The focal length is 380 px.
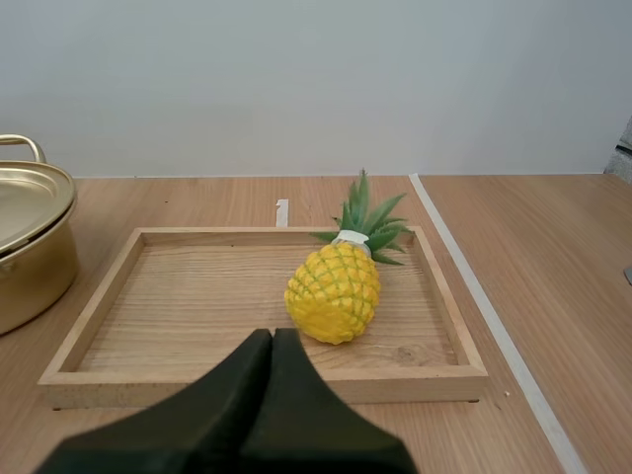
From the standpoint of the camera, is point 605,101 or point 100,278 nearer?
point 100,278

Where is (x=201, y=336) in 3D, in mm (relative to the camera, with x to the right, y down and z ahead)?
(-80, 66, 264)

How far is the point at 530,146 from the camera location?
0.475 meters

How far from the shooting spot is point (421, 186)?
0.466m

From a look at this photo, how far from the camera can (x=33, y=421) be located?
22.2cm

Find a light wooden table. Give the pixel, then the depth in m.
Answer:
(563,246), 0.368 m

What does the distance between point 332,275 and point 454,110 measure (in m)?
0.310

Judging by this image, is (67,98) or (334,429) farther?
(67,98)

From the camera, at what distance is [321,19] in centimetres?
38.3

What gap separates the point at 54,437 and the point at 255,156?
0.339m

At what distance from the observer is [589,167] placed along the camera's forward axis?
1.628 feet

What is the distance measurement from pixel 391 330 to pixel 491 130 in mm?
316

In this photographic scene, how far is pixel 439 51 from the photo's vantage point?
406mm

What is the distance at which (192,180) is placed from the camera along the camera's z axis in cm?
47.6

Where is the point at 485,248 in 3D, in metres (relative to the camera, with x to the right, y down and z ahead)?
(0.159, 0.007, 0.363)

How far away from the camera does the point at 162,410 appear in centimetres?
6.3

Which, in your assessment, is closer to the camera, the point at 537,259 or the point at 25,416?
the point at 25,416

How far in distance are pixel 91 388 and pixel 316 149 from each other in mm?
340

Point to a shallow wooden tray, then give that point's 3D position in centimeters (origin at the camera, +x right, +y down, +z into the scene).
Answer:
(100, 307), at (-15.5, 4.8, 27.0)
